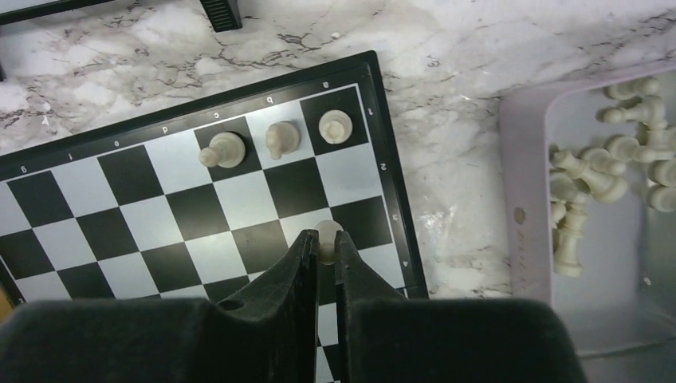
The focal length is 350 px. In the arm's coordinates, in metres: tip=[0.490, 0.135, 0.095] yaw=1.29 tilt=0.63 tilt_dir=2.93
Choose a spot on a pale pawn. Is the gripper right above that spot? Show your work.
Pale pawn: at (609, 187)
Going straight down, the gripper lands at: (336, 201)
Offset right in the picture ≈ 0.155 m
Offset up in the picture ≈ 0.009 m
Picture right, in the arm's axes = (cos(yaw), sin(yaw)) = (cos(1.29), sin(1.29)) = (0.277, 0.961)
Picture up, in the arm's axes = (-sin(yaw), cos(yaw)) = (-0.961, 0.277)
Move = offset right · picture right + offset up · picture up = 0.155 · (0.277, 0.961) + 0.009 · (-0.961, 0.277) = (0.034, 0.151) m
Goal = tip + move = (0.490, 0.135) + (0.034, 0.151) = (0.524, 0.286) m
Length of the move = √(0.034² + 0.151²) = 0.155 m
Lined up (within 0.02 m)? 0.155 ≥ 0.02, so no
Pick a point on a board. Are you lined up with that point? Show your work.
Board: at (132, 223)
Going straight down, the gripper lands at: (336, 201)
Offset right in the picture ≈ -0.128 m
Offset up in the picture ≈ -0.015 m
Picture right, in the arm's axes = (cos(yaw), sin(yaw)) = (cos(1.29), sin(1.29)) = (0.277, 0.961)
Picture up, in the arm's axes = (-sin(yaw), cos(yaw)) = (-0.961, 0.277)
Move = offset right · picture right + offset up · picture up = -0.128 · (0.277, 0.961) + (-0.015) · (-0.961, 0.277) = (-0.021, -0.127) m
Goal = tip + move = (0.490, 0.135) + (-0.021, -0.127) = (0.469, 0.008) m
Length of the move = √((-0.021)² + (-0.127)²) = 0.129 m
Lined up (within 0.02 m)? 0.129 ≥ 0.02, so no
